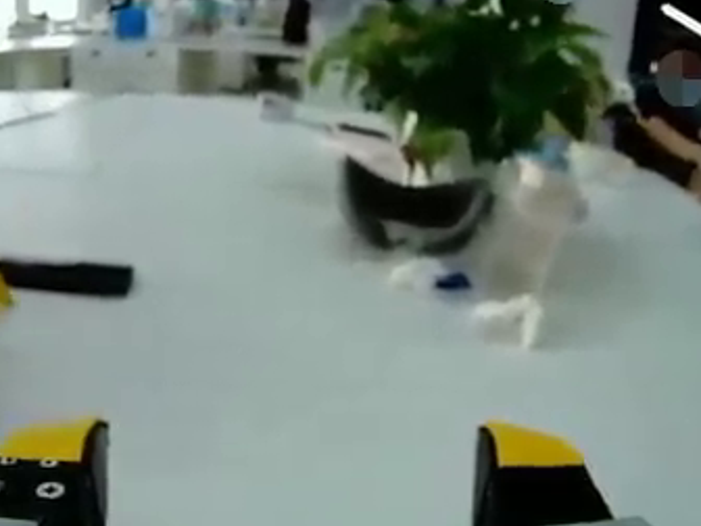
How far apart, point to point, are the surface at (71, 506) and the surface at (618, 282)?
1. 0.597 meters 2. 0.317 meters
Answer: 1
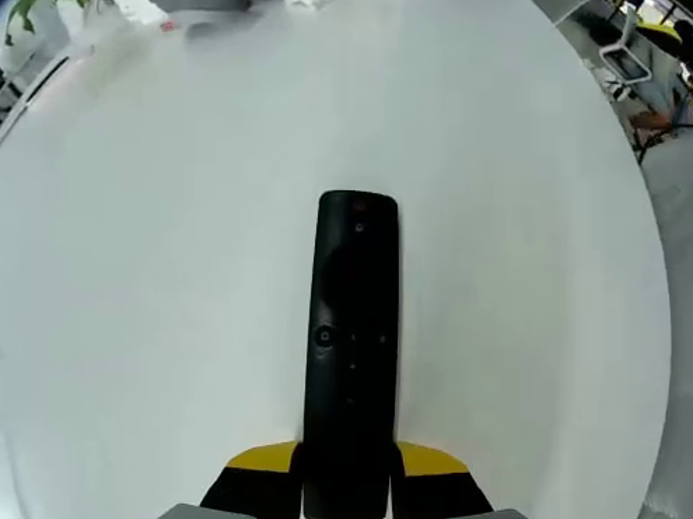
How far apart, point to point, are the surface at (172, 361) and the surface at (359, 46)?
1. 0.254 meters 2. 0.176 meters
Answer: 1
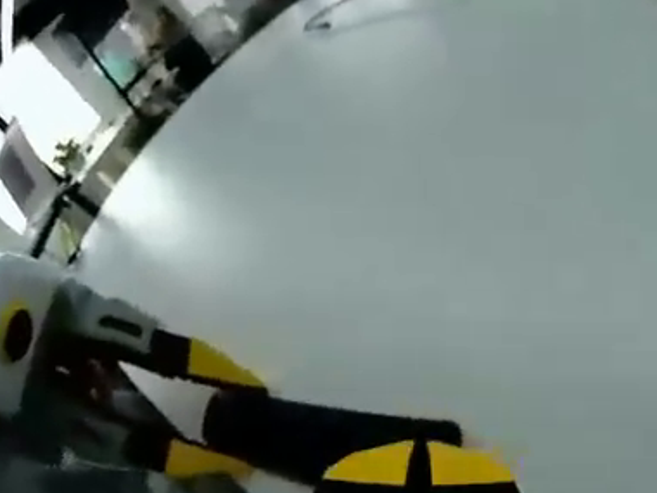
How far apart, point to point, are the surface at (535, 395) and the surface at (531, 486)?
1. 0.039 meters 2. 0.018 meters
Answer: 1
